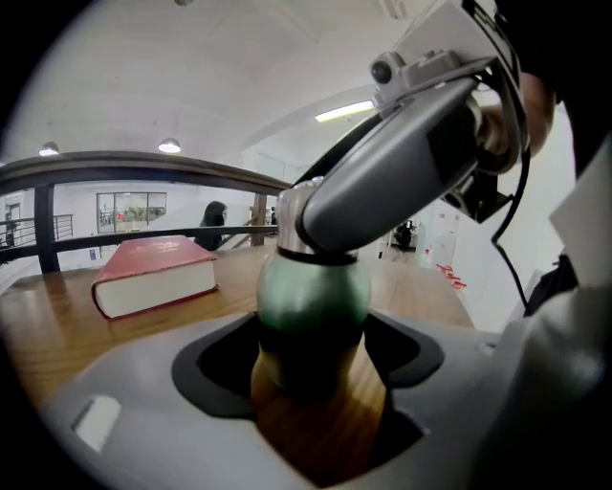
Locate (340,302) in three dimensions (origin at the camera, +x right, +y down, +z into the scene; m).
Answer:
(0.018, 0.033, 0.075)

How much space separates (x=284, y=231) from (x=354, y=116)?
3.462 meters

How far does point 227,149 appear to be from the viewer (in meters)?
2.511

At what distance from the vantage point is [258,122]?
70.96 inches

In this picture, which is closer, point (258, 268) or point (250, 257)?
point (258, 268)

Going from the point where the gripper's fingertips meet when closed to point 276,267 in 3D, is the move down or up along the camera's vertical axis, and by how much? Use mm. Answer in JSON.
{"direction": "up", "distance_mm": 40}

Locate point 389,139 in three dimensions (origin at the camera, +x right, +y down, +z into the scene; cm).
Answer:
(2.1, -2.7, 2.9)

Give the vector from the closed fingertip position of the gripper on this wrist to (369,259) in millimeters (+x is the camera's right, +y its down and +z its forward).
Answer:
(191, -2, 329)

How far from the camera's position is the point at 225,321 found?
0.257 ft

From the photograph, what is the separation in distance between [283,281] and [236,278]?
0.216 m

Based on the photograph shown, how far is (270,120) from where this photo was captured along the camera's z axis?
167.2 cm

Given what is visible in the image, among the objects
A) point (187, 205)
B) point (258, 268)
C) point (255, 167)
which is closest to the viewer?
point (258, 268)

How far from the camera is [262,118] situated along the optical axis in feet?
5.661

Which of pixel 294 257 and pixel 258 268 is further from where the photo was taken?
pixel 258 268

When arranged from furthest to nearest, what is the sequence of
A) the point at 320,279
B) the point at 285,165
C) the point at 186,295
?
the point at 285,165 > the point at 186,295 > the point at 320,279

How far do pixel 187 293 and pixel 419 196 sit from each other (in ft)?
0.815

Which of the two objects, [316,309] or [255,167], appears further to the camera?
[255,167]

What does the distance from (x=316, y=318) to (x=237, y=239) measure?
221.6 centimetres

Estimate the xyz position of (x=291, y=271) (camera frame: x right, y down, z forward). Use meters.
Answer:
(-0.009, 0.015, 0.076)

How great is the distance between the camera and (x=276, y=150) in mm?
3232

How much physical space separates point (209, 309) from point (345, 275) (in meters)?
0.178

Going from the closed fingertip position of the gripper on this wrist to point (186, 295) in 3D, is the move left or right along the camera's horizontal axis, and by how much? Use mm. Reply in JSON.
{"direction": "left", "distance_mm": 176}

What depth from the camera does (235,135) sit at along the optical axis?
2.235 m

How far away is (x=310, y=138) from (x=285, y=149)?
0.728m

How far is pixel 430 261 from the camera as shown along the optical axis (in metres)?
1.572

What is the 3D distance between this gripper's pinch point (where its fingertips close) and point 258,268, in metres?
0.233

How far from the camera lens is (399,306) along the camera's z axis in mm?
187
